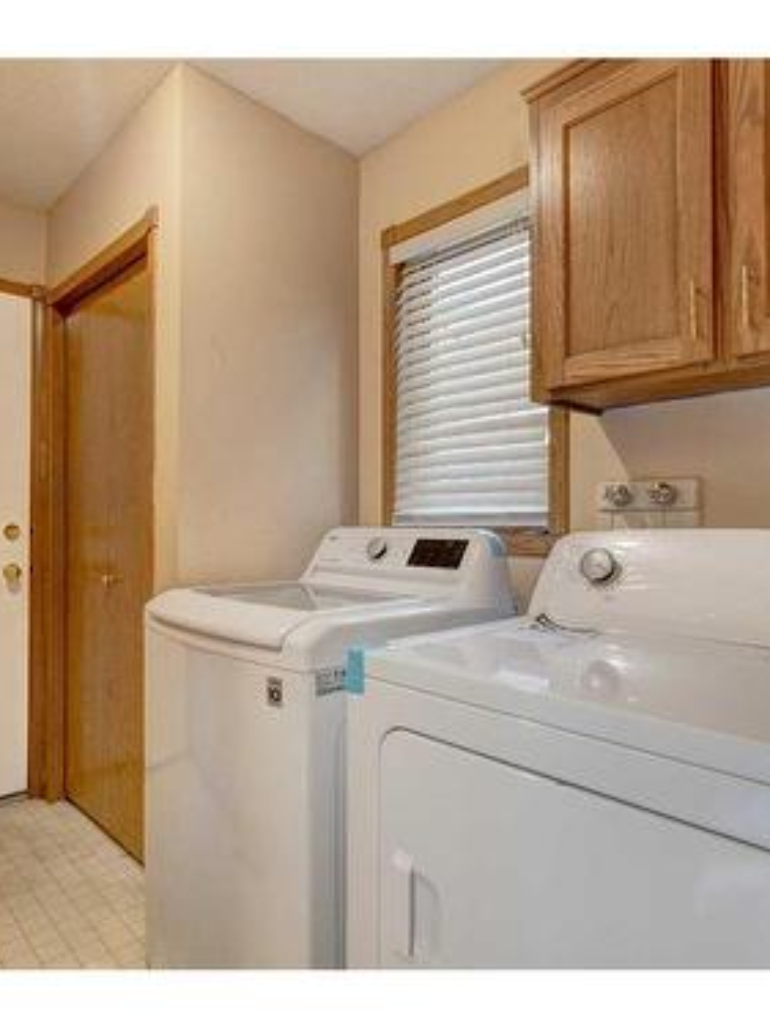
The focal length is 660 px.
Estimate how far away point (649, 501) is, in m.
1.477
